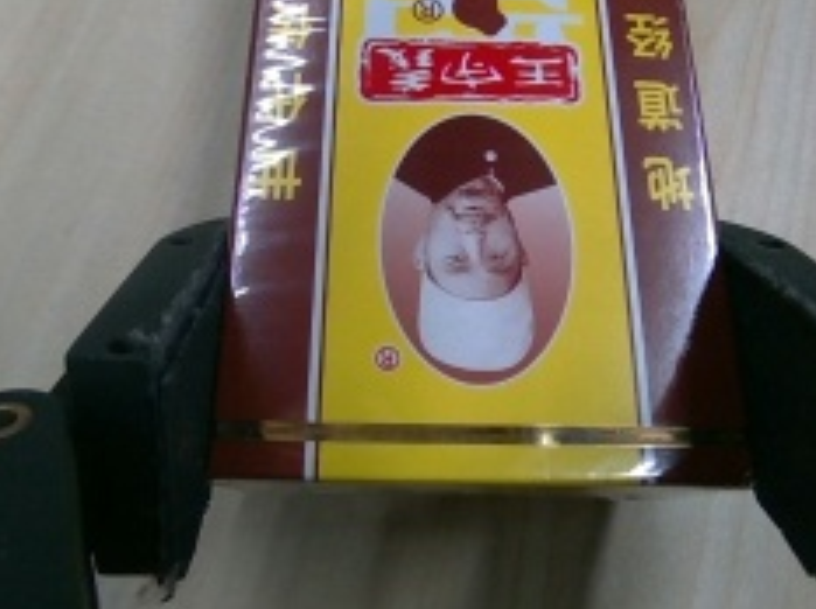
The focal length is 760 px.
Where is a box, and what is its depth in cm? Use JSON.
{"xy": [478, 337], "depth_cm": 7.6}
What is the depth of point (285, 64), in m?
0.09
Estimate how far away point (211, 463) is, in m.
0.07
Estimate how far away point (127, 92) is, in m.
0.14
